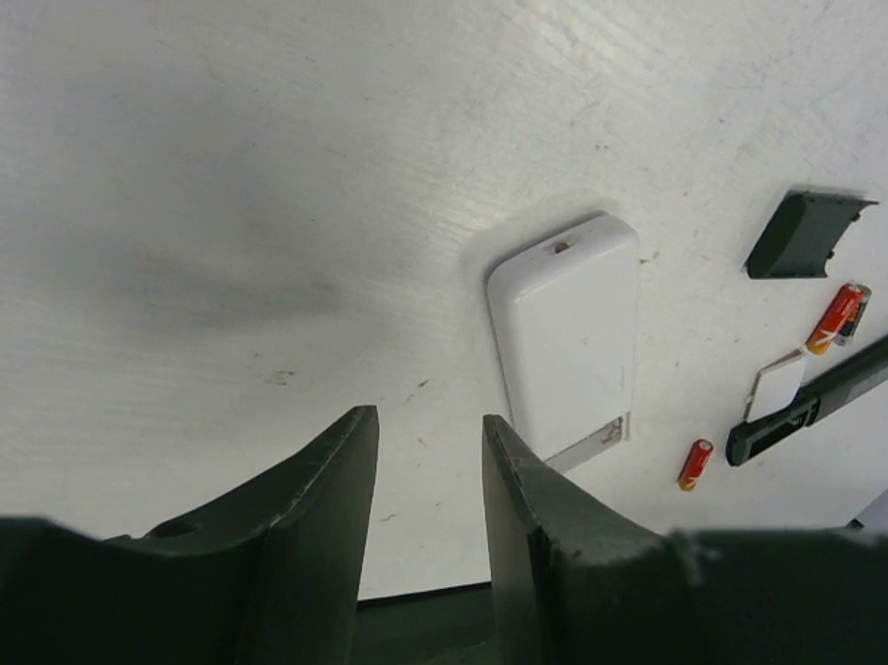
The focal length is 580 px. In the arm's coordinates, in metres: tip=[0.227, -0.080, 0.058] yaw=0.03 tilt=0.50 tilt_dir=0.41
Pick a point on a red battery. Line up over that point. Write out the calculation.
Red battery: pixel (702, 447)
Spot straight below the gripper: (364, 325)
Error right in the picture ≈ 0.201 m
Error up in the picture ≈ -0.161 m
Picture right, in the arm's axes = (cos(yaw), sin(yaw)) = (cos(0.03), sin(0.03)) = (1.000, 0.030)
Picture up, in the arm's axes = (-sin(yaw), cos(yaw)) = (-0.030, 1.000)
Move = error right * picture right + error up * picture up = 0.201 * (1.000, 0.030) + (-0.161) * (-0.030, 1.000) = (0.206, -0.155) m
Target = tip + move = (0.227, -0.080) + (0.206, -0.155) = (0.433, -0.235) m
Length of the move = sqrt(0.206^2 + (-0.155)^2) = 0.258 m
Lined up before moving (within 0.02 m)? 0.258 >= 0.02, so no
